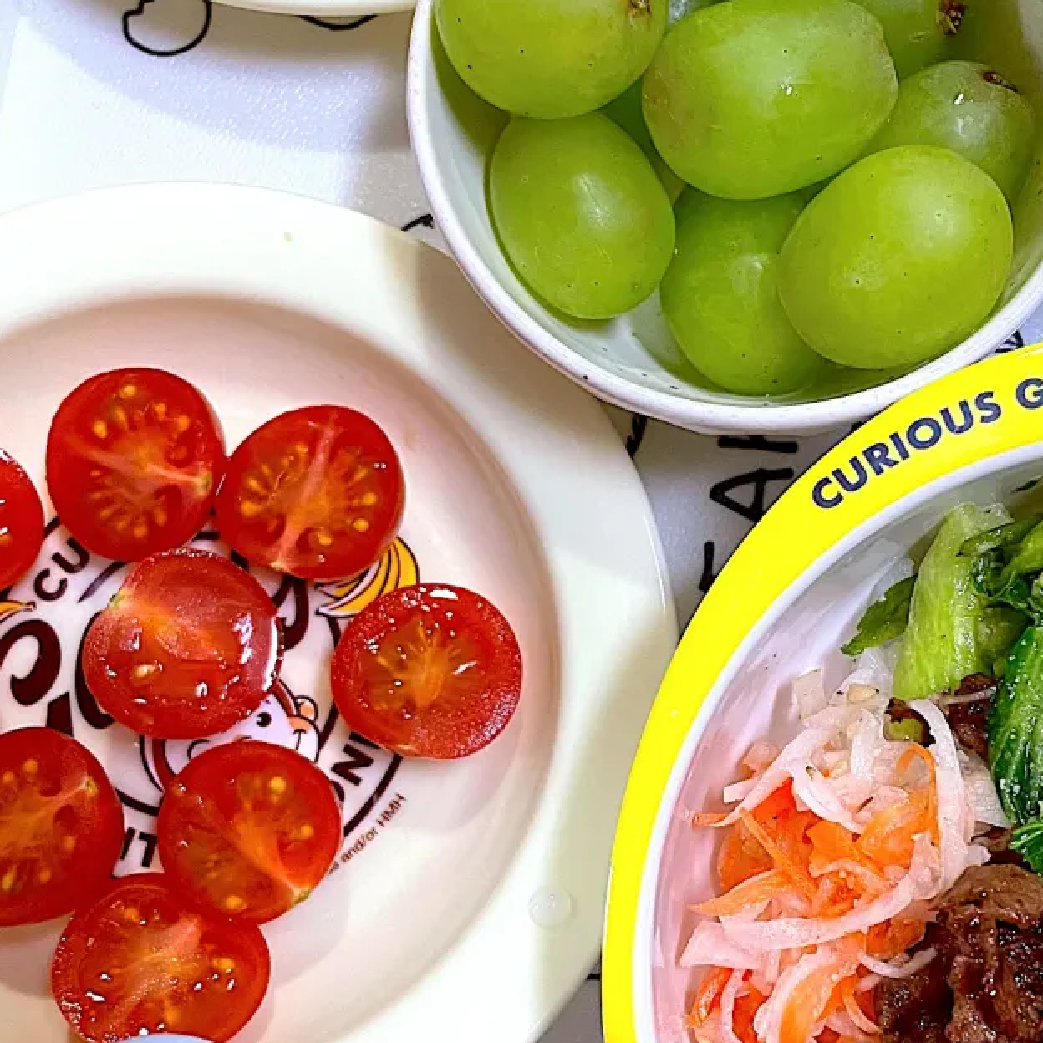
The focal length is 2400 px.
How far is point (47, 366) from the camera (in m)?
0.35
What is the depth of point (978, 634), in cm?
30.9
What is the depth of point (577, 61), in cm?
30.0
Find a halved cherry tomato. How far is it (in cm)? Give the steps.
Location: (156, 966)
Edge pixels: (54, 961), (271, 975)
Apparent size = sqrt((271 - 54)**2 + (975 - 961)**2) = 217 px
Physical size ~ 3.0 cm
Depth = focal length * physical size / apparent size = 2400 * 3.0 / 217 = 33.2 cm
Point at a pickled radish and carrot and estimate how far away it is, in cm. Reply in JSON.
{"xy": [826, 893], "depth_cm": 30.5}
